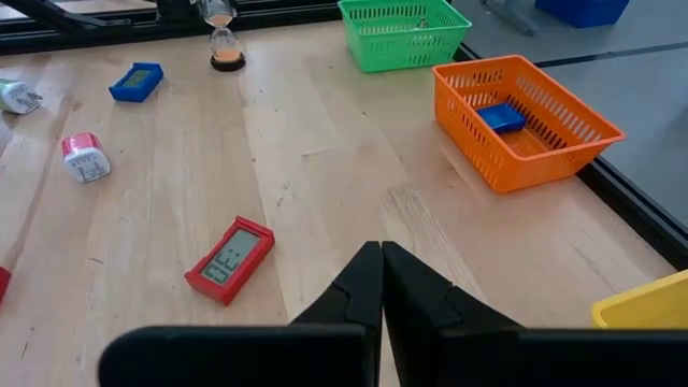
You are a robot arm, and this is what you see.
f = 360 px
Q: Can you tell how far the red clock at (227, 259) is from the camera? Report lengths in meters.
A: 0.258
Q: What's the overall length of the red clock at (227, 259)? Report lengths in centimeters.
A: 6.3
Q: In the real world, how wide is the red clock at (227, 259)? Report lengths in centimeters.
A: 3.6
